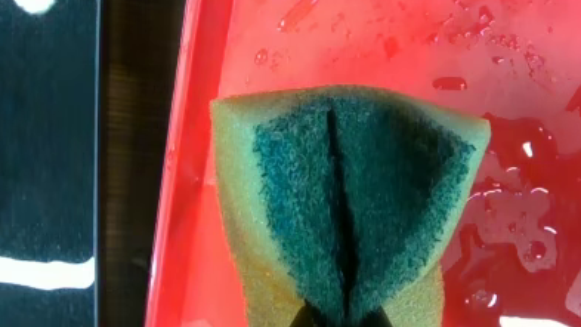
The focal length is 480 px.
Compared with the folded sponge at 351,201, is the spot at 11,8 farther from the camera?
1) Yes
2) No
1)
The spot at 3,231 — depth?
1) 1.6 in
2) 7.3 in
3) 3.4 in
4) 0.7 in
2)
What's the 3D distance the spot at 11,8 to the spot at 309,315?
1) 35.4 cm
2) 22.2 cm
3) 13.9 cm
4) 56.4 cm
3)
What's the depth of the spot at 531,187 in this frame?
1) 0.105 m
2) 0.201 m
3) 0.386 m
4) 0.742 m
2)
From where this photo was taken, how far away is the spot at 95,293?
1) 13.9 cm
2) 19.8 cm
2)
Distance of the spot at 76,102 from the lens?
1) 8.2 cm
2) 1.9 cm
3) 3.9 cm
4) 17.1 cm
4)
